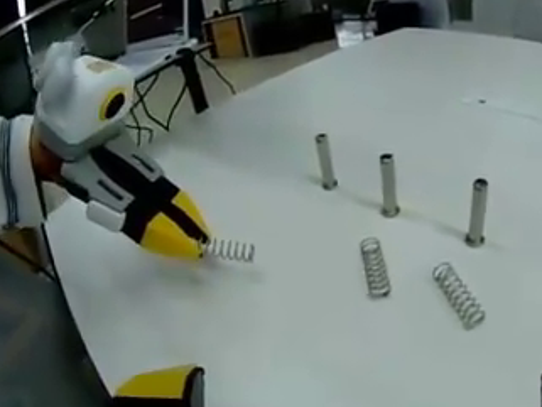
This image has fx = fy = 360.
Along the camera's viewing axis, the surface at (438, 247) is 0.26 m out.
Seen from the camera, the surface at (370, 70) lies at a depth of 0.70 m.
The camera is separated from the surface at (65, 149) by 0.24 m.
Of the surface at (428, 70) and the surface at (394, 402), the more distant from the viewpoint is the surface at (428, 70).
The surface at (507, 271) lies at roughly 0.22 m from the camera.
